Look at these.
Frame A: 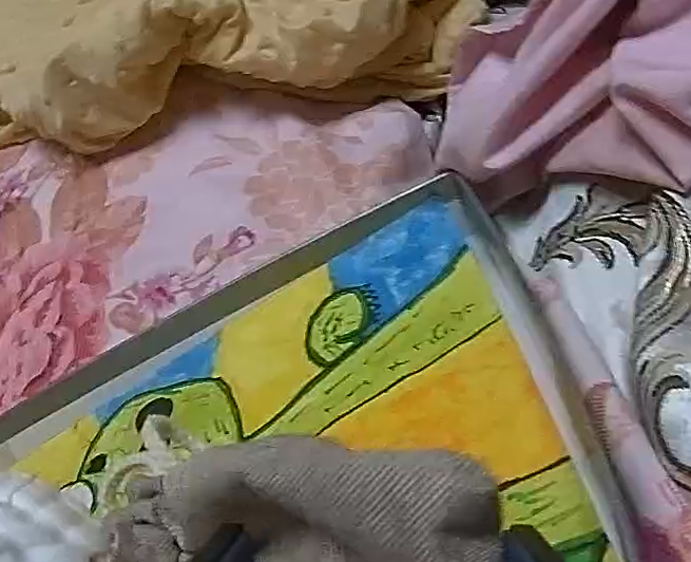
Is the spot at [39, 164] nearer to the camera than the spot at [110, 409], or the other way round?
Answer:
It's the spot at [110, 409].
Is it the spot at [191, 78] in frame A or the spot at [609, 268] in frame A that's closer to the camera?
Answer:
The spot at [609, 268] in frame A is the nearer one.
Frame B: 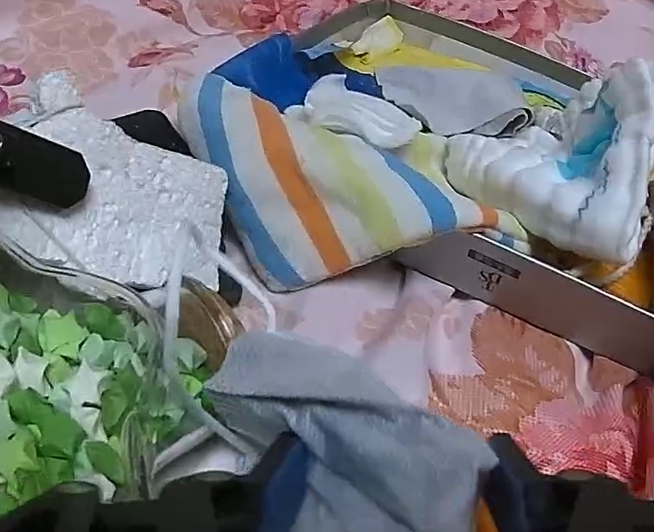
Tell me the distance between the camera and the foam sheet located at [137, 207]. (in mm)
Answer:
Maybe 197 millimetres.
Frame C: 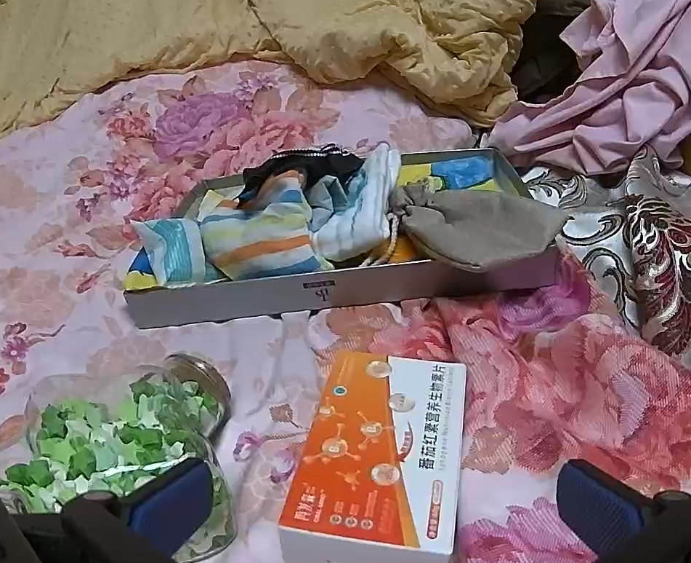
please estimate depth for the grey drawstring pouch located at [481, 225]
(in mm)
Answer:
The grey drawstring pouch located at [481, 225] sits about 395 millimetres away.
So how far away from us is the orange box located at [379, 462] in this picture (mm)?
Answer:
240 millimetres, roughly.
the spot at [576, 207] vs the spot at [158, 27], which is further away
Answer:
Probably the spot at [158, 27].
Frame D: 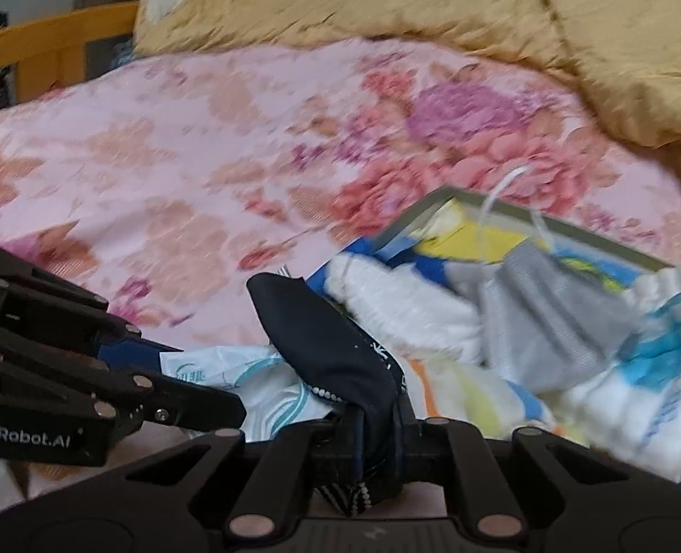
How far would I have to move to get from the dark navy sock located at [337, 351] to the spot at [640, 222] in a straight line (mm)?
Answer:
My estimate is 402 millimetres.
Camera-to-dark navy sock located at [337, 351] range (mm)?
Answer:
Approximately 137 millimetres.
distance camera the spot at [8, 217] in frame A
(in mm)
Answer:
I'd say 527 millimetres.
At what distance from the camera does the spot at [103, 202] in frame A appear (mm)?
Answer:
It's about 503 millimetres away.
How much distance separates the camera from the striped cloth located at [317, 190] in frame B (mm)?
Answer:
The depth is 251 millimetres.
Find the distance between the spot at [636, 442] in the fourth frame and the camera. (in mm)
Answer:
I'd say 138 millimetres.
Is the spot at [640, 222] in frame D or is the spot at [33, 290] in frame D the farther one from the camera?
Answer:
The spot at [640, 222] in frame D is further.
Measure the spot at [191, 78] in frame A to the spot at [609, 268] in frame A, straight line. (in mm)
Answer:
That's roughly 350 millimetres.
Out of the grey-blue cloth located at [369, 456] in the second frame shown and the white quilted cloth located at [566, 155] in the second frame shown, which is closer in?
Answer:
The grey-blue cloth, it seems.
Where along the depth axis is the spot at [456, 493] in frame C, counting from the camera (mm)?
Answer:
Estimated at 224 millimetres.
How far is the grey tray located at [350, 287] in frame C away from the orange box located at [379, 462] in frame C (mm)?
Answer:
My estimate is 181 millimetres.
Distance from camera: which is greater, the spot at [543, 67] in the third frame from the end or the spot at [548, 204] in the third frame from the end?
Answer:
The spot at [543, 67] in the third frame from the end is the farther one.
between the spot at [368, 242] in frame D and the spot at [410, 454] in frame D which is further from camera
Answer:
It would be the spot at [368, 242] in frame D.
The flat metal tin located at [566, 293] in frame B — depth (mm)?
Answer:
I'd estimate 250 millimetres.
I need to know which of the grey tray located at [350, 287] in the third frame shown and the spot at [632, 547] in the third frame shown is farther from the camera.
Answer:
The grey tray located at [350, 287] in the third frame shown is more distant.
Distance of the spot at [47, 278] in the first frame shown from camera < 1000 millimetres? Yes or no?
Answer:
Yes.
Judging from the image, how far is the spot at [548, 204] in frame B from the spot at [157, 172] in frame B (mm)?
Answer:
It comes to 158 millimetres.
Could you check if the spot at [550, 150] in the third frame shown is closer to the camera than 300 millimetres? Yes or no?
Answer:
No.
